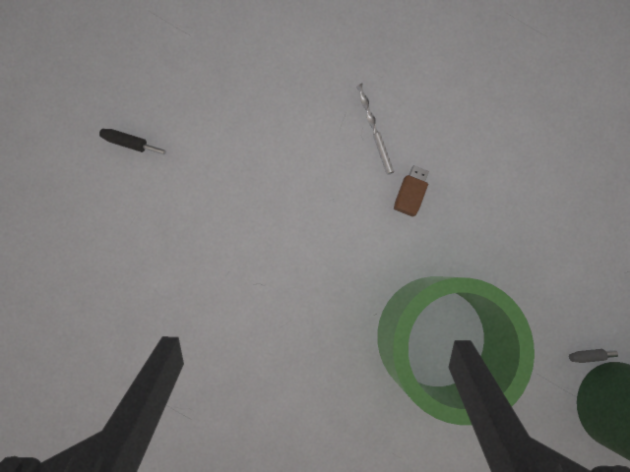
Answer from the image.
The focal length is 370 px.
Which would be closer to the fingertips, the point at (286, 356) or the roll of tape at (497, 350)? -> point at (286, 356)
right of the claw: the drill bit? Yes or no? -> Yes.
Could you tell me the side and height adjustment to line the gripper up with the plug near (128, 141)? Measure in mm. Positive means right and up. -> (-146, 24)
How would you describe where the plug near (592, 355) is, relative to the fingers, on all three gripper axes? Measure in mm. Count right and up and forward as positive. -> (215, -128, 134)
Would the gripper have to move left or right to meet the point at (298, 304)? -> left
